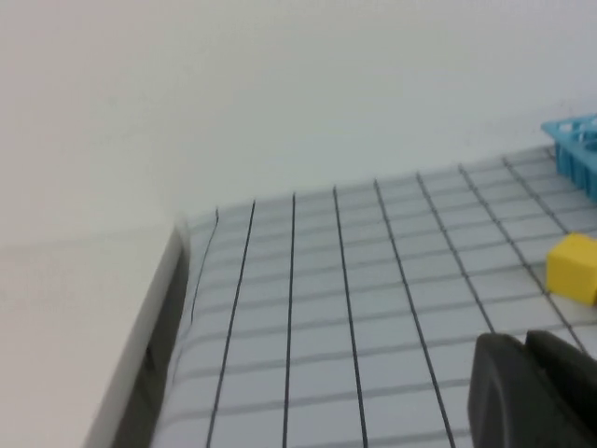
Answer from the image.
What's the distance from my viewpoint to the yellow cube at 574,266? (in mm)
390 millimetres

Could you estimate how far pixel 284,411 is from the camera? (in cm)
35.7 centimetres

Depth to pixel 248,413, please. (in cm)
36.0 centimetres

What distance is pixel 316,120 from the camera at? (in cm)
62.4 centimetres

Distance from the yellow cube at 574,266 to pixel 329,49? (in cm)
32.9 centimetres

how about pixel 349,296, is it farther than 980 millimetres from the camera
no

